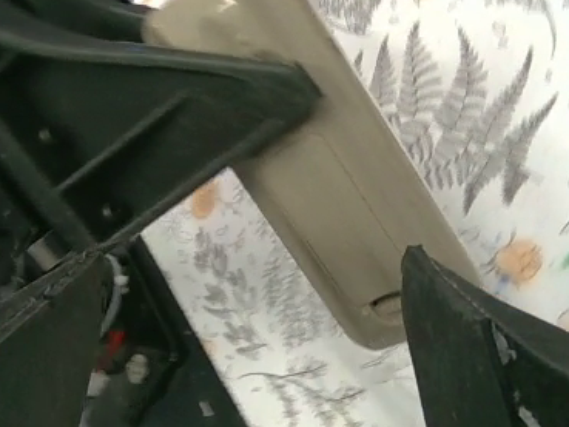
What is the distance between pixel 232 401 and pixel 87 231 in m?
0.20

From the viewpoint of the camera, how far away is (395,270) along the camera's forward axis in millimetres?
183

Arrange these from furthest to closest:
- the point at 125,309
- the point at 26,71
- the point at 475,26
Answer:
the point at 125,309 → the point at 475,26 → the point at 26,71

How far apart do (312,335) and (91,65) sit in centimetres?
19.0

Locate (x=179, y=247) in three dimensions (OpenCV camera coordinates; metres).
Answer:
(-0.073, 0.023, 0.419)

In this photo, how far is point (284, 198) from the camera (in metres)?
0.18

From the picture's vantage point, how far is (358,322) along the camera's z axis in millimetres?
198

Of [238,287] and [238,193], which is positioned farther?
[238,193]

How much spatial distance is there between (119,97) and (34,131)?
0.03 metres

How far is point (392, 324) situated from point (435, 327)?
0.223ft

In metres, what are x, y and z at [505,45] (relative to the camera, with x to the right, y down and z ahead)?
(0.101, -0.077, 0.279)

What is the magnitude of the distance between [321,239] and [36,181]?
0.283ft

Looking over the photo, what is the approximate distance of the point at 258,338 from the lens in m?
0.34

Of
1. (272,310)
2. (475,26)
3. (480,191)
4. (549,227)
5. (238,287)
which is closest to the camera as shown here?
(549,227)

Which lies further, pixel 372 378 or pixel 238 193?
pixel 238 193

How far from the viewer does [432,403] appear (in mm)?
127

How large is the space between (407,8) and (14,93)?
0.747 ft

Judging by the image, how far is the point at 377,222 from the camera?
17.9 centimetres

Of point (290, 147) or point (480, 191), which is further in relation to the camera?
point (480, 191)

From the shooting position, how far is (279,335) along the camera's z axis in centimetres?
32.8

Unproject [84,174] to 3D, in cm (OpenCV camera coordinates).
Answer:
(-5.9, -1.1, 17.4)

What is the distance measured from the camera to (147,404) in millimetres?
393

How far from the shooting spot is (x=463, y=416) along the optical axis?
4.29 inches
